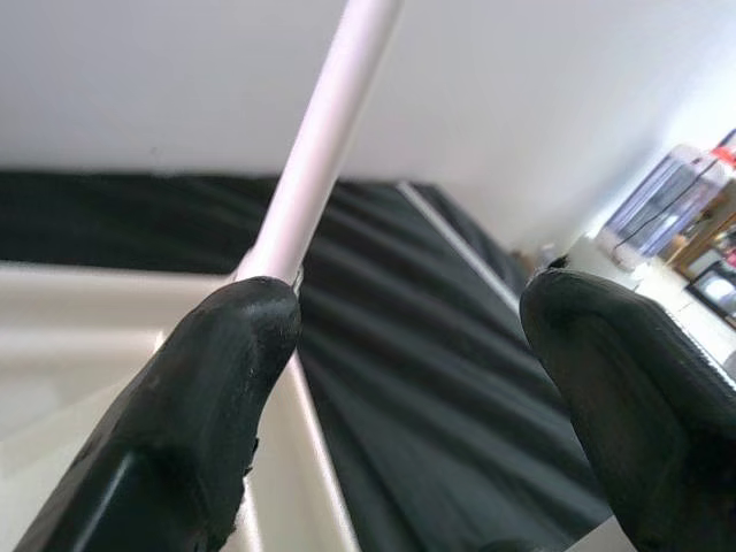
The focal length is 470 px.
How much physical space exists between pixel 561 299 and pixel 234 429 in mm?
61

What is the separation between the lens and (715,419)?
0.182 ft

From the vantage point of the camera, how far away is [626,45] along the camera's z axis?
834 millimetres

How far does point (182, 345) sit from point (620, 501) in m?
0.069

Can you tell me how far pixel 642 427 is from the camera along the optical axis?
64 mm

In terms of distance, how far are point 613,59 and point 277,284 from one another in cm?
97.0

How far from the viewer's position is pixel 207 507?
0.063 meters

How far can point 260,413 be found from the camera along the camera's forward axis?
8.1cm

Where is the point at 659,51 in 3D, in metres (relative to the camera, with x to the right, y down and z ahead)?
(0.554, -0.440, 0.888)

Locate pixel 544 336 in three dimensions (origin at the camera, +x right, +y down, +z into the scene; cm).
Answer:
(3.4, 1.1, 9.1)

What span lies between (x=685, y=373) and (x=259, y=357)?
0.063m

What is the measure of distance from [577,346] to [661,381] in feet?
0.060

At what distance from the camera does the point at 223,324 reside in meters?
0.071

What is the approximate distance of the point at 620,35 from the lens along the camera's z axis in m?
0.811

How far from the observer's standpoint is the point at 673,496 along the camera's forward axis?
0.198 ft

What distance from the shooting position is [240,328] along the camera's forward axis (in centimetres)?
7.2

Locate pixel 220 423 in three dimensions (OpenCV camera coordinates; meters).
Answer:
(-0.020, 0.020, 0.062)
